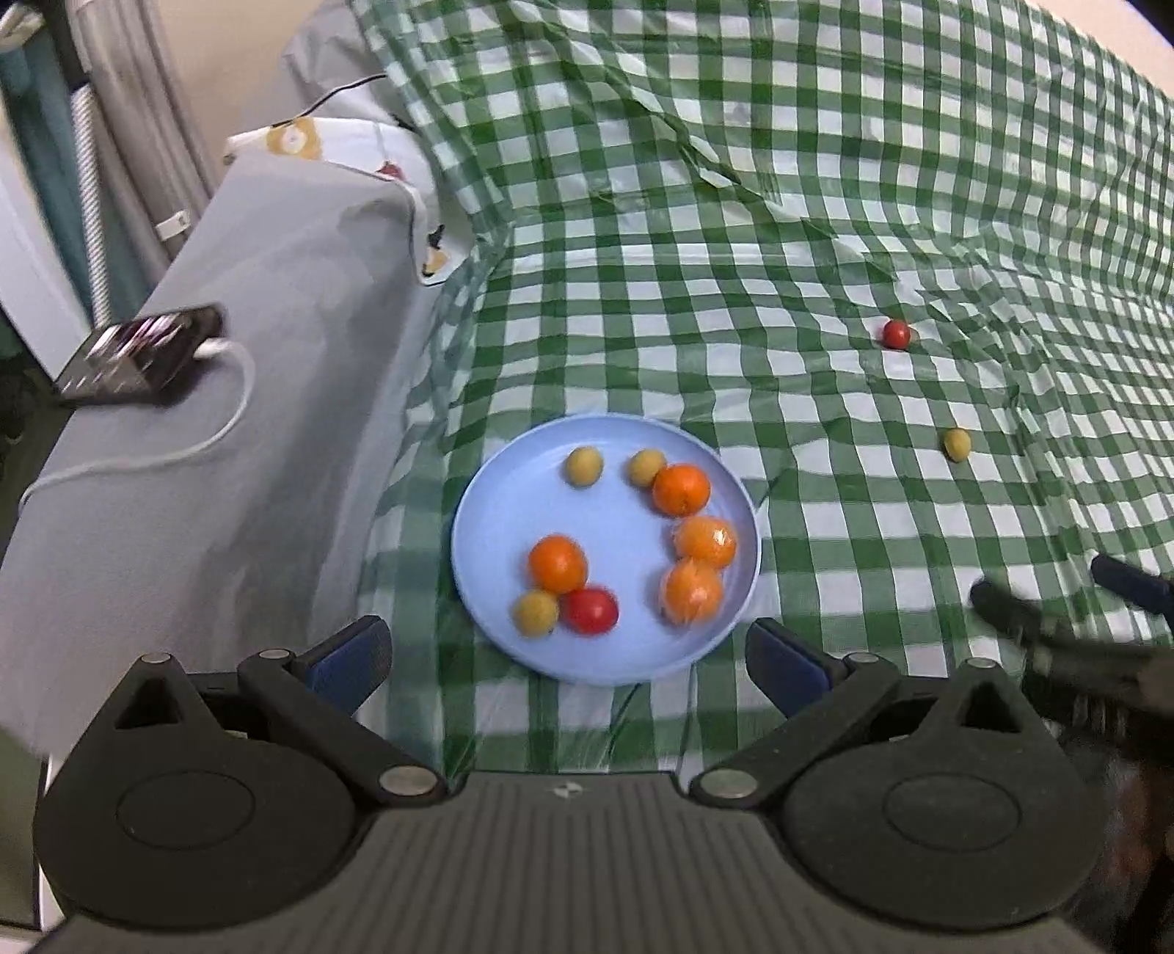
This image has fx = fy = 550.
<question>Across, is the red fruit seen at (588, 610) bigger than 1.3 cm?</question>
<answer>Yes.</answer>
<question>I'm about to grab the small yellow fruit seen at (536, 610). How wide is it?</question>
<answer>2.7 cm.</answer>
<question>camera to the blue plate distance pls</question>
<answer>37.7 cm.</answer>
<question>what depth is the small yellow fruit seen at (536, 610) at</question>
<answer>31.5 cm.</answer>
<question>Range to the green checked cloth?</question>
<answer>54.5 cm.</answer>
